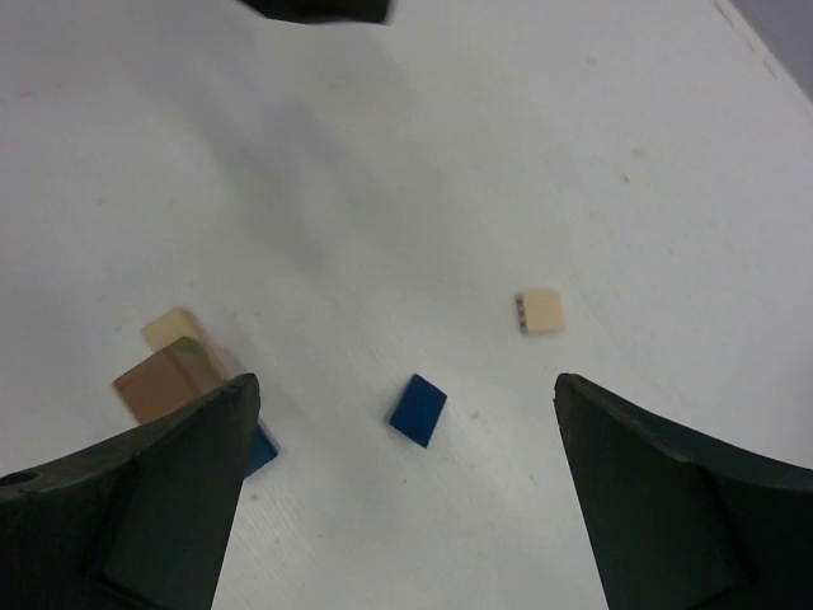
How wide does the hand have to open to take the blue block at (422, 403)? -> 28 millimeters
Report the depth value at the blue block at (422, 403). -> 341 millimeters
